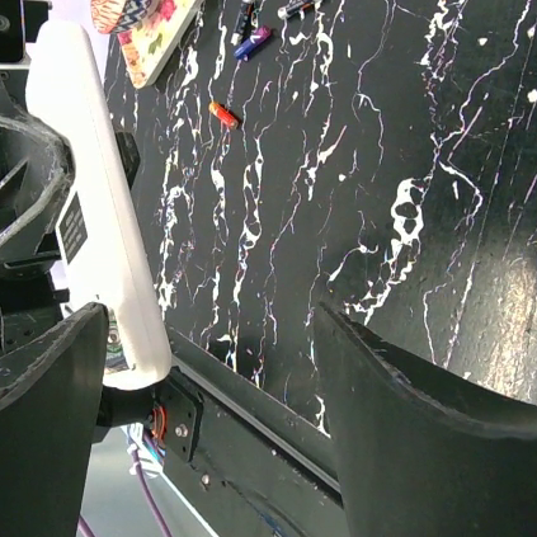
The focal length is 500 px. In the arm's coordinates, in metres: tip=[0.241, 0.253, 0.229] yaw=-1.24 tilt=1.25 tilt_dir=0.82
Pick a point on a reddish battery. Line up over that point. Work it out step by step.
Reddish battery: at (215, 107)
Going straight down, the gripper lands at: (532, 311)
Gap right in the picture ≈ -0.267 m
Gap up in the picture ≈ 0.205 m
Picture right, in the arm's axes = (cos(yaw), sin(yaw)) = (cos(-1.24), sin(-1.24)) = (0.325, -0.946)
Picture up, in the arm's axes = (-sin(yaw), cos(yaw)) = (0.946, 0.325)
Move = gap right × picture right + gap up × picture up = -0.267 × (0.325, -0.946) + 0.205 × (0.946, 0.325) = (0.107, 0.319) m
New position = tip + move = (0.241, 0.253) + (0.107, 0.319) = (0.348, 0.572) m
Distance to move = √(0.107² + 0.319²) = 0.336 m
Lined up before the move (within 0.02 m)? 0.336 ≥ 0.02, so no
